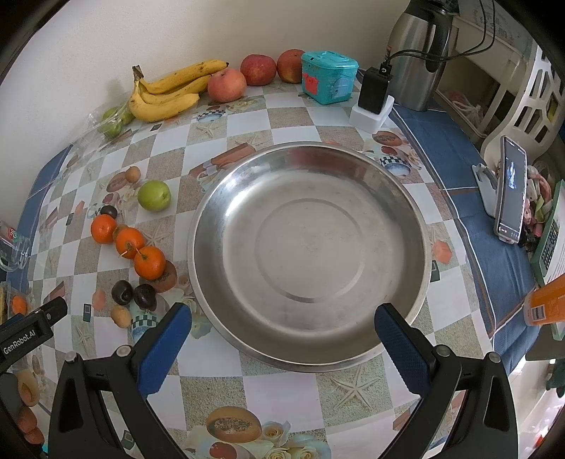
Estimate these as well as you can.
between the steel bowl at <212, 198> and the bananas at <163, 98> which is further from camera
the bananas
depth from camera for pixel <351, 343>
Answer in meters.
0.167 m
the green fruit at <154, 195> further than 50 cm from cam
no
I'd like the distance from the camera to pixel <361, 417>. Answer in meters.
0.142 m
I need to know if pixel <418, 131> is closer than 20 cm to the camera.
no
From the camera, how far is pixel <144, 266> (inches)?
7.5 in
